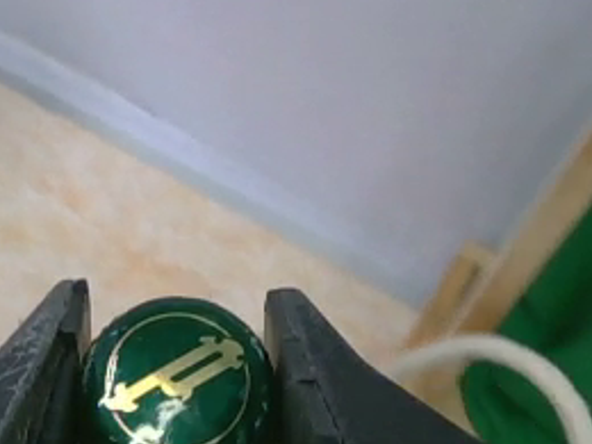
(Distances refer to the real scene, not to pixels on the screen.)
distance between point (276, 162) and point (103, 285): 6 inches
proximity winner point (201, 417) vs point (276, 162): point (201, 417)
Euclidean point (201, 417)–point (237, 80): 21 inches
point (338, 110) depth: 25 inches
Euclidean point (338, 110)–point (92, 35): 8 inches
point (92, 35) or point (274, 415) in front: point (274, 415)
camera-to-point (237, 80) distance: 25 inches
